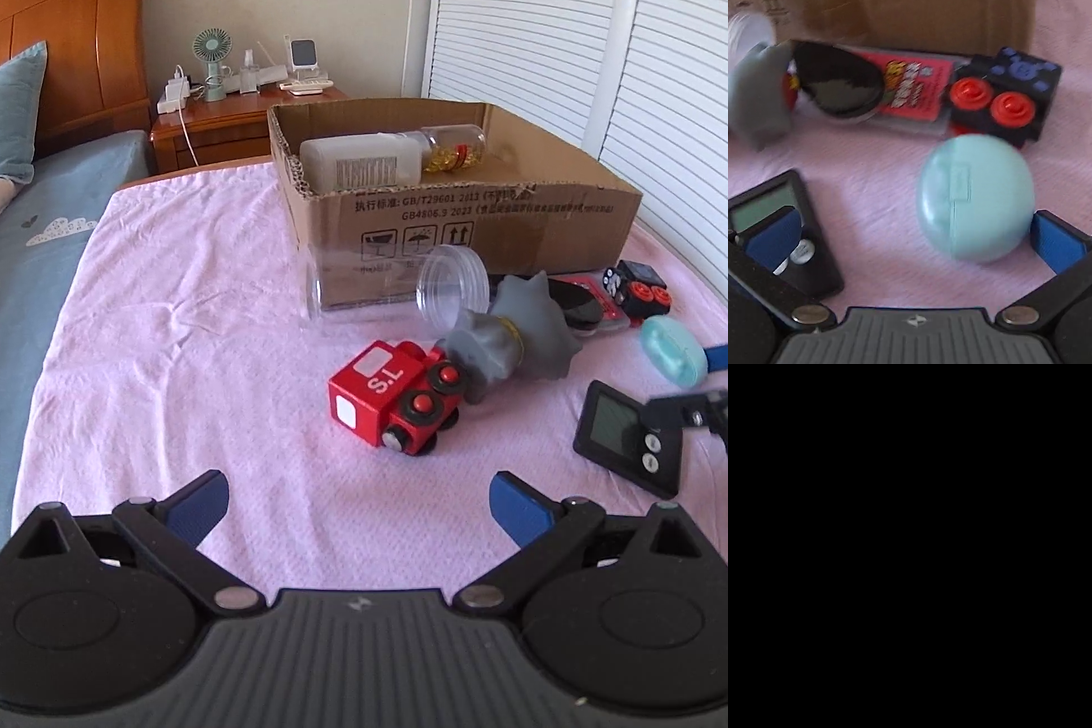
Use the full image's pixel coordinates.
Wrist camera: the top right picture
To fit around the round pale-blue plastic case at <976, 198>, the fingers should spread 4.9 centimeters.
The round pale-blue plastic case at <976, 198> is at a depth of 13.7 centimeters.
